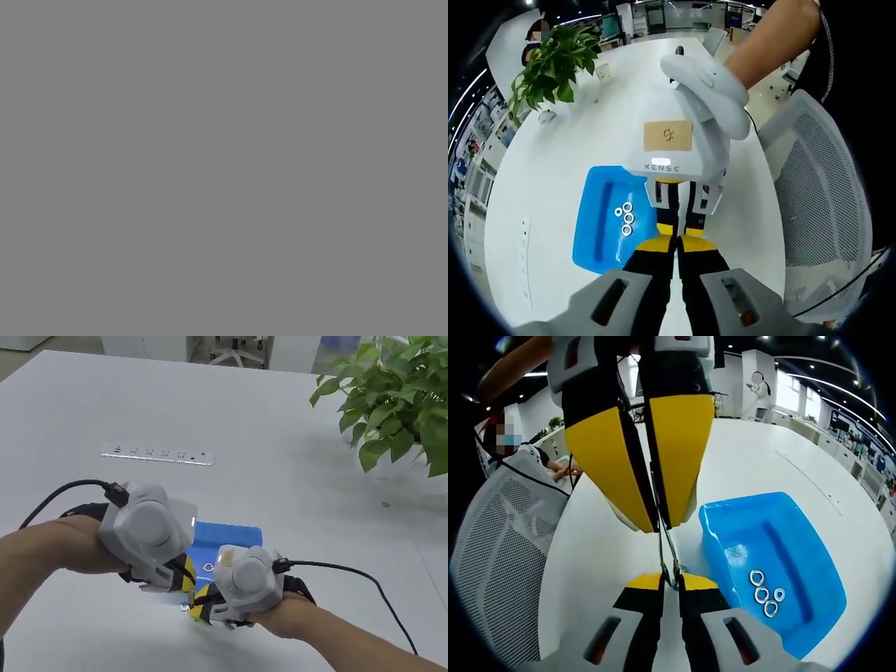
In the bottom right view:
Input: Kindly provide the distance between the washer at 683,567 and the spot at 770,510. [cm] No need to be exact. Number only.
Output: 13
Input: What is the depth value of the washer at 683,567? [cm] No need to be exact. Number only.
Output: 15
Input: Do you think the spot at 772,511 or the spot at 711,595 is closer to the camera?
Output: spot at 711,595
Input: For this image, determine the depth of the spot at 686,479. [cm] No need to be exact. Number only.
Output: 5
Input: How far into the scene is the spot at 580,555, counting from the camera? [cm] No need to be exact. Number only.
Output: 16
